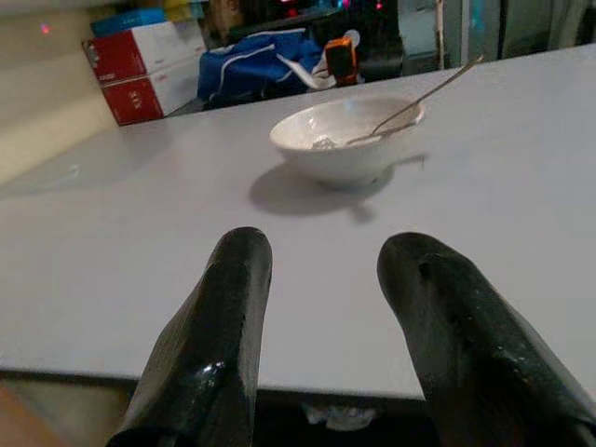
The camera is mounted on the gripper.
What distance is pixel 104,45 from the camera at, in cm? 85.6
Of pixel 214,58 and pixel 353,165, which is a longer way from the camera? pixel 214,58
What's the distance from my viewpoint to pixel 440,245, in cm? 8.6
